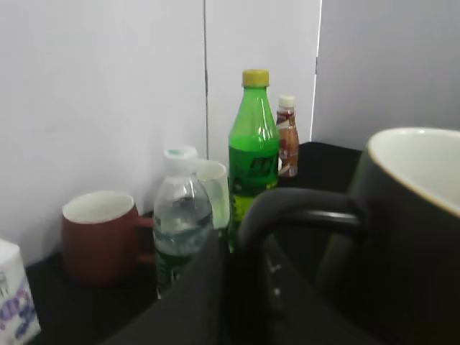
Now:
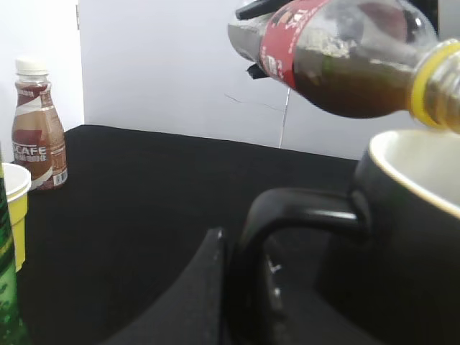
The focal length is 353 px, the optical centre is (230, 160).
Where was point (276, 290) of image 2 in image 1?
on the gripper
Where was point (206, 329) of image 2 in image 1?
on the gripper
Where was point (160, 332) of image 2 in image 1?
on the gripper
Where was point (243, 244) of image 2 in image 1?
on the gripper
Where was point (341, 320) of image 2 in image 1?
on the gripper
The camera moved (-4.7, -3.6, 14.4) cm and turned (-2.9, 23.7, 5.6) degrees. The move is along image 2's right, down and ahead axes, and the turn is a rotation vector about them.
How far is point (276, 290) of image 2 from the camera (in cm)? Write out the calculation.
In image 1: it moves with the camera, so can't triangulate
Depth by eye ≈ 8.0 cm
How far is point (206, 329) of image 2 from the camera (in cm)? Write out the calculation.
In image 1: it moves with the camera, so can't triangulate
Depth by eye ≈ 6.4 cm
